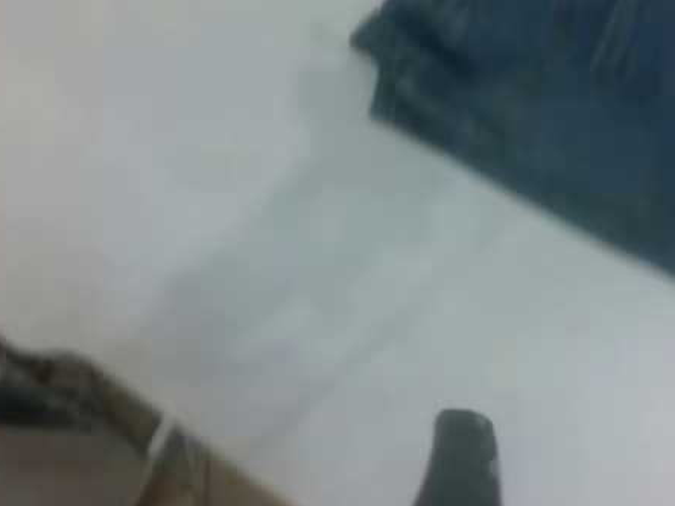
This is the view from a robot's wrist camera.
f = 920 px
I want to know how far point [353, 137] is from the camera. (in centimeters)
About 64.7 cm
Depth to point [508, 257], please. (in centimeters)
About 58.7 cm
Need to know the nearer one: point [467, 213] or point [44, 225].
Point [467, 213]
How far does point [408, 271] sit from point [353, 137] in centimeters?
About 10.6 cm
Is point [408, 271] less than 44 cm away from where the picture was taken?
No
How far away from the viewer does point [444, 46] sit in centimeters?
About 61.1 cm
What's the distance from my viewpoint to point [181, 196] in centimeters?
About 70.1 cm
